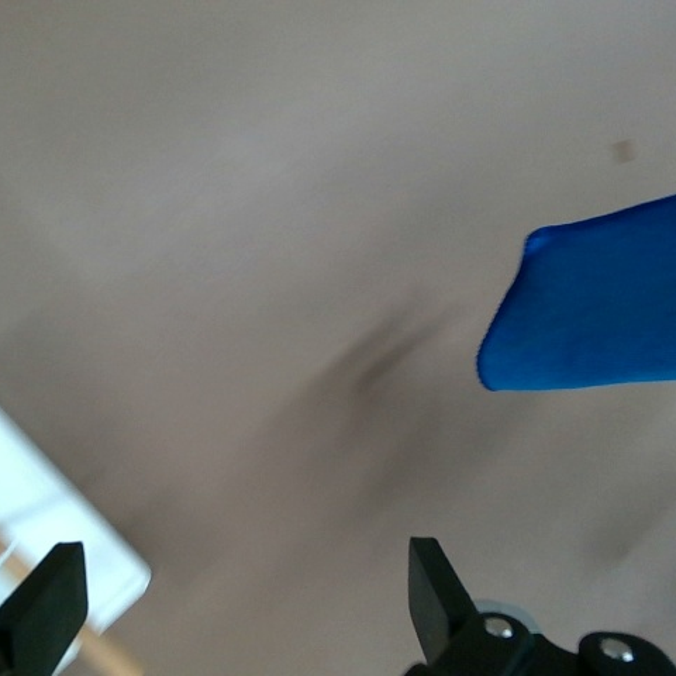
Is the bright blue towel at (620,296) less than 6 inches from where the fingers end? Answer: Nope.
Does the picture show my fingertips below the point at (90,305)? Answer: Yep.
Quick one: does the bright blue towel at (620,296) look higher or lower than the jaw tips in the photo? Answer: Higher.
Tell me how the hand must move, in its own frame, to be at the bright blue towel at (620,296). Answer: Right: 7.7 inches, up: 3.0 inches, forward: 5.7 inches.
